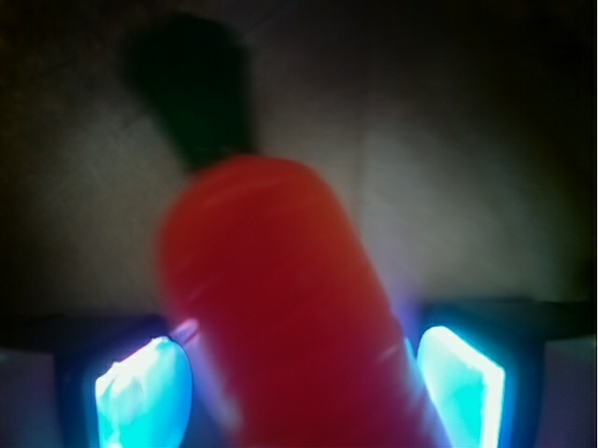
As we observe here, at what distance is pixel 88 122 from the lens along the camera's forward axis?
90 millimetres

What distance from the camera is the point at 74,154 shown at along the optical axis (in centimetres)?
8.9

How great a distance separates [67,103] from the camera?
0.090 meters

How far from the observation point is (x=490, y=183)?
84 mm

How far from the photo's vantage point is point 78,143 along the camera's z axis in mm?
90

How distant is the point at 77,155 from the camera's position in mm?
89
